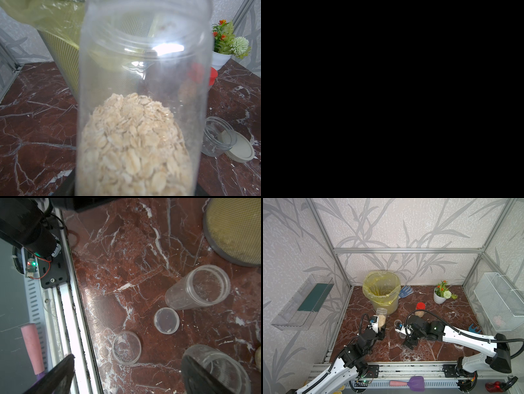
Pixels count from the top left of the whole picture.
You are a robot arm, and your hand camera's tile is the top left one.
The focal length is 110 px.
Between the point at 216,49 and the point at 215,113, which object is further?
the point at 216,49

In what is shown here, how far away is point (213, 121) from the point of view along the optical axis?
29.4 centimetres

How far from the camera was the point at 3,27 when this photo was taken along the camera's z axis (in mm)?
436

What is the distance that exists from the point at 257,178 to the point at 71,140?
1.579ft

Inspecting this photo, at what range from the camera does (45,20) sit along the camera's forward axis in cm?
13.2

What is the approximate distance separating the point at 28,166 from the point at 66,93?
221mm

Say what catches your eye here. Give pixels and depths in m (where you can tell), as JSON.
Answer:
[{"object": "beige lid", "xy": [242, 149], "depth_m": 0.292}, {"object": "empty squat jar", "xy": [218, 137]}]

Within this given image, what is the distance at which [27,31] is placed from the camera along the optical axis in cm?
46.1

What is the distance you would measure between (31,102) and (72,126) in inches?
6.99

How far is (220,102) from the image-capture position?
419 mm

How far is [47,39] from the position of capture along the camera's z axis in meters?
0.186

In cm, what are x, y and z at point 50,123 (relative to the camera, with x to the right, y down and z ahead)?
(-23.4, 7.0, 33.0)

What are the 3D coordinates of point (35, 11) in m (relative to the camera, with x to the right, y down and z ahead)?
(-0.108, -0.093, 0.128)

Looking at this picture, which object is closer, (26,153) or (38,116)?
(26,153)

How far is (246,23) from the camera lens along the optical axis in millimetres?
611

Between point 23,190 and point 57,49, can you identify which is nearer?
point 57,49

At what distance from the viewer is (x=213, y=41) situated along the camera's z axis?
458mm

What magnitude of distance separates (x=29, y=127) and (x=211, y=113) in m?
0.577
